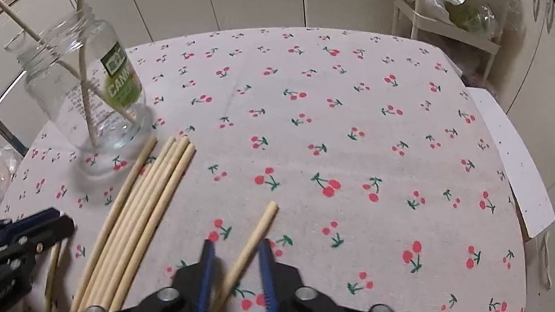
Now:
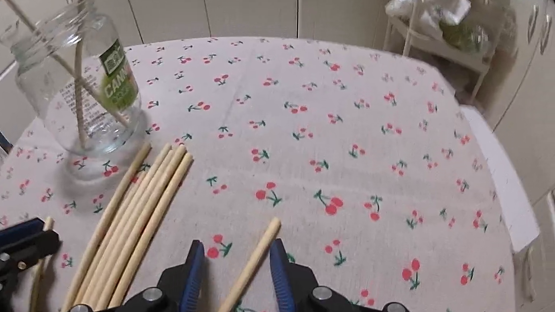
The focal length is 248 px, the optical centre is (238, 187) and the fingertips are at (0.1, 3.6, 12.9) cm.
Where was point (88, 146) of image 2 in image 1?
[98, 143]
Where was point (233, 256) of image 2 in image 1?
[232, 239]
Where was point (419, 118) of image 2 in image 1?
[421, 99]
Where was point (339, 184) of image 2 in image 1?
[337, 166]
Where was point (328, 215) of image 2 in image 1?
[325, 197]
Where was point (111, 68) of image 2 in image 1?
[113, 69]
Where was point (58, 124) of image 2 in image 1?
[70, 125]
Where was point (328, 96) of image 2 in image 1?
[328, 81]
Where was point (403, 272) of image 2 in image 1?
[404, 254]
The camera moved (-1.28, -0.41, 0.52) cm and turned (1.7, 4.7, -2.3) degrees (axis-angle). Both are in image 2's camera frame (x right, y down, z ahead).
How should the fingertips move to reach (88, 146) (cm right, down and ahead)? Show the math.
Match in image 1: (98, 143)
Lens distortion: too large to triangulate
Estimated depth: about 16.7 cm
Right of the camera: about -11.8 cm
Down from the camera: about -3.3 cm
From the fingertips = (right, down, depth) - fingertips = (-11.8, -3.3, 16.7) - (0.1, 3.6, 12.9) = (-11.9, -6.9, 3.8) cm
Between the fingers? no
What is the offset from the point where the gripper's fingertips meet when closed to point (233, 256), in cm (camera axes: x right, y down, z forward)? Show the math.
Match in image 1: (232, 239)
Lens distortion: small
Corrected for the turn = (232, 239) rotated by (-1.7, -4.7, 2.3) degrees = (209, 246)
Disparity in x = 209 - 233 = -24 px
Pixels from centre = 209 - 238 = -29 px
Depth = (focal length * move right - pixels from centre * move ahead) / disparity = (248 * (-1.28) - (-29) * 0.52) / (-24) = (-317.44 - (-15.08)) / (-24) = -302.36 / (-24) = 12.6 cm
Right of the camera = (x - centre x) * depth / focal length = (233 - 238) * 12.6 / 248 = -0.3 cm
Down from the camera = (y - centre y) * depth / focal length = (256 - 187) * 12.6 / 248 = 3.5 cm
From the fingertips = (right, down, depth) - fingertips = (-0.3, 3.5, 12.6) - (0.1, 3.6, 12.9) = (-0.4, -0.1, -0.3) cm
Between the fingers? yes
